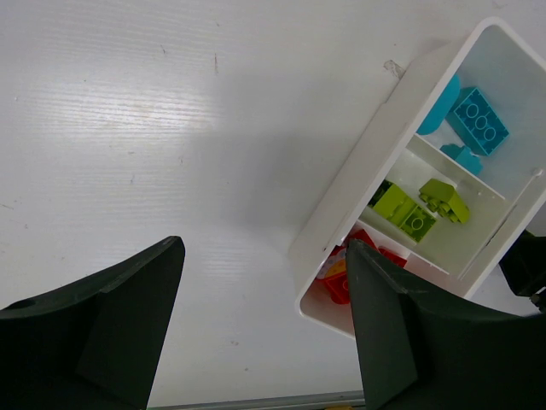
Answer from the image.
Input: Ranking the tray at (355, 188) and the point at (175, 355) by distance from the camera, which comes out farther?
Output: The point at (175, 355).
Input: is the point at (41, 69) further away than 19 cm from cam
(yes/no)
Output: Yes.
Input: hey which is further back, the point at (269, 270) or the point at (93, 25)
Output: The point at (269, 270).
Input: In this image, which is closer: the point at (365, 135) or the point at (15, 306)?
Output: The point at (15, 306).
